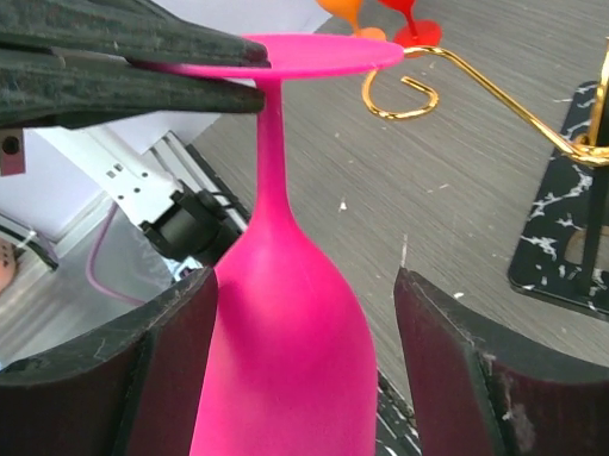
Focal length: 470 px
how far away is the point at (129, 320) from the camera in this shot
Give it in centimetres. 10.0 cm.
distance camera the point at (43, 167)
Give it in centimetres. Its depth is about 75.0 cm.
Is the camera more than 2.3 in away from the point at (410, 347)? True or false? True
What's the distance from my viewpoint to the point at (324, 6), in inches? About 25.6 in from the camera.
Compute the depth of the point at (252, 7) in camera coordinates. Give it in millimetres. Roughly 786 mm from the viewpoint.
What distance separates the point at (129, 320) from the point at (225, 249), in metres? Estimated: 0.490 m.
